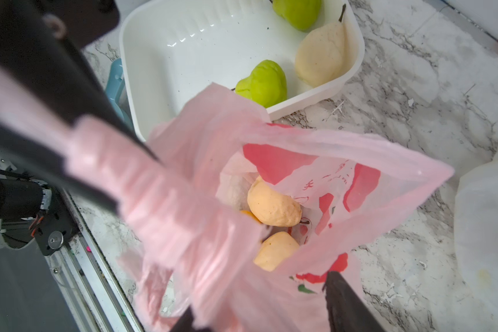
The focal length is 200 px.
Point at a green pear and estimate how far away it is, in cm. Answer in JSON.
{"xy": [299, 11], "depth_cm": 31.8}
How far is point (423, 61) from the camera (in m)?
0.325
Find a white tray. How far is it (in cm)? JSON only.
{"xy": [190, 44], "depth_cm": 38.1}
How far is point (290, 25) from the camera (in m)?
0.360
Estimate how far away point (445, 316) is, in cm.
27.0
